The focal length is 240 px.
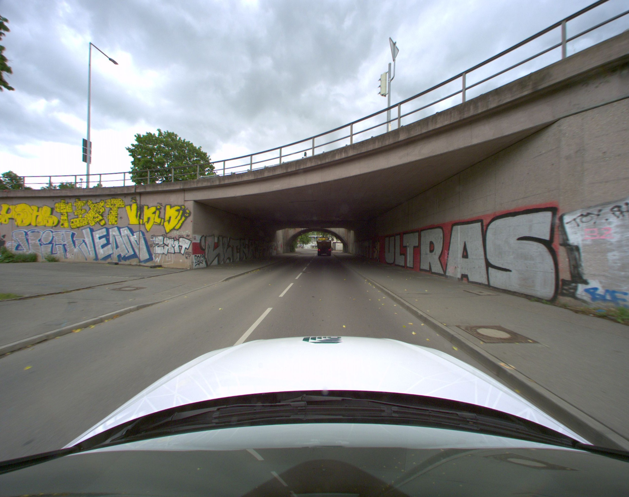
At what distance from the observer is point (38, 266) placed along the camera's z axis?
13.4 meters

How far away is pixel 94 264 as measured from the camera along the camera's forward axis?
15.2 m

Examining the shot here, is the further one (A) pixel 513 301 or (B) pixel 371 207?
(B) pixel 371 207

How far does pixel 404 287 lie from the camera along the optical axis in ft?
27.4

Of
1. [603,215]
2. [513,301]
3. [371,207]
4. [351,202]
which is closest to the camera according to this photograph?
[603,215]

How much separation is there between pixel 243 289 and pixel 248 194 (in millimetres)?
6569

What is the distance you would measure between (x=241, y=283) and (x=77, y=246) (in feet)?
50.0

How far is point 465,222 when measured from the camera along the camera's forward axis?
30.4ft

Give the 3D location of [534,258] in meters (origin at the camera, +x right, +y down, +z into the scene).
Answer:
(5.74, 0.30, 6.26)

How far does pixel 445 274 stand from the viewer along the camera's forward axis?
10741 millimetres

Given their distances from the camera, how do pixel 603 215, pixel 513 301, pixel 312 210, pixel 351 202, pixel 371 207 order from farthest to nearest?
pixel 312 210, pixel 371 207, pixel 351 202, pixel 513 301, pixel 603 215

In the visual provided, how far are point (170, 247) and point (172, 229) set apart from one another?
1.13 meters

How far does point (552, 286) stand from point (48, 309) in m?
12.1

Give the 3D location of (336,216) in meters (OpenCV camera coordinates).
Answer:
(1.85, -3.13, 24.23)

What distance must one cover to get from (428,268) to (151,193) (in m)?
18.2

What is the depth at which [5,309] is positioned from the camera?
547 centimetres

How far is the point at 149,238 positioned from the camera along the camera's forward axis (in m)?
16.0

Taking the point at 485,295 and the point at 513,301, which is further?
the point at 485,295

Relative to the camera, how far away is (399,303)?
21.3ft

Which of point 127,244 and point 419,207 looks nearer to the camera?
point 419,207

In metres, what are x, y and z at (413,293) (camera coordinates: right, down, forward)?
(2.94, 1.43, 7.35)

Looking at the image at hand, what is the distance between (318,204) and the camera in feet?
56.5

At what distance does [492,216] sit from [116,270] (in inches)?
705
